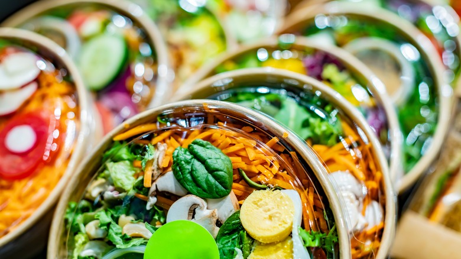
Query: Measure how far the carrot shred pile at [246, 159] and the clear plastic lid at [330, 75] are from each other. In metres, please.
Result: roughly 0.122 metres
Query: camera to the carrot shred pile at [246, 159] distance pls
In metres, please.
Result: roughly 0.305 metres
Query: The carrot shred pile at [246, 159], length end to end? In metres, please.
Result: roughly 0.104 metres
